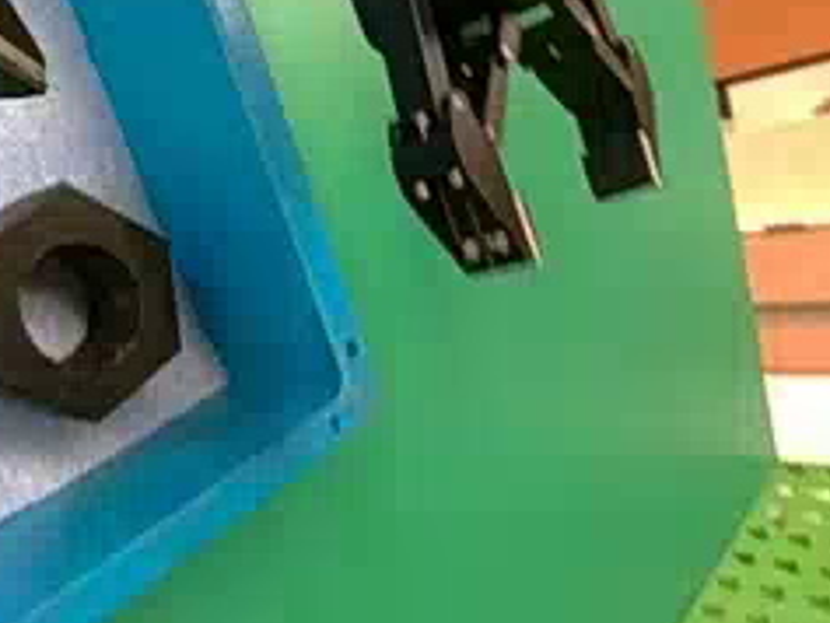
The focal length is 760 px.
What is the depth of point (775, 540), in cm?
92.3
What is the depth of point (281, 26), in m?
0.447
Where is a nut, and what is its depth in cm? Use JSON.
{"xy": [57, 229], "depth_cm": 30.0}
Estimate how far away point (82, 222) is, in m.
0.308
